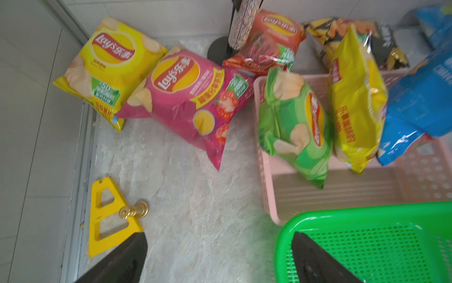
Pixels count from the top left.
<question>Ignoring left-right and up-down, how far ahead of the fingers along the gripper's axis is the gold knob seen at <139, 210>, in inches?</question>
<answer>6.1 in.</answer>
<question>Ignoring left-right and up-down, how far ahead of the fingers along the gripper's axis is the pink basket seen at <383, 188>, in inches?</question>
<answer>8.0 in.</answer>
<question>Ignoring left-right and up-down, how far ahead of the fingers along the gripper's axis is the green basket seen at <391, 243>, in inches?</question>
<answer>5.2 in.</answer>
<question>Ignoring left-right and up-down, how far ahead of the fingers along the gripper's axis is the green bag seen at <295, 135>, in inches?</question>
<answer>5.4 in.</answer>
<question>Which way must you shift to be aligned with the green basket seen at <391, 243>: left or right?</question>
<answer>Right.</answer>
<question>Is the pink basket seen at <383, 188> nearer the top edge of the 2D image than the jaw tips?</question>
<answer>Yes.</answer>
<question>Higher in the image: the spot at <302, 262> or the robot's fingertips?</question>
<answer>The robot's fingertips.</answer>
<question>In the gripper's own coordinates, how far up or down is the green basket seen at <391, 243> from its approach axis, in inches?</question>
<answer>Down by 8.3 in.</answer>
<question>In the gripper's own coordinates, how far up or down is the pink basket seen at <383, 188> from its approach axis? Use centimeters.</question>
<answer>Down by 14.2 cm.</answer>
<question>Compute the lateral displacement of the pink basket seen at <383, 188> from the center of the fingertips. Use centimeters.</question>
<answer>Right by 35.4 cm.</answer>
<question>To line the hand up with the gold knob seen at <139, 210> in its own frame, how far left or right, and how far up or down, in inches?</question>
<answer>Left by 6.1 in, down by 5.9 in.</answer>
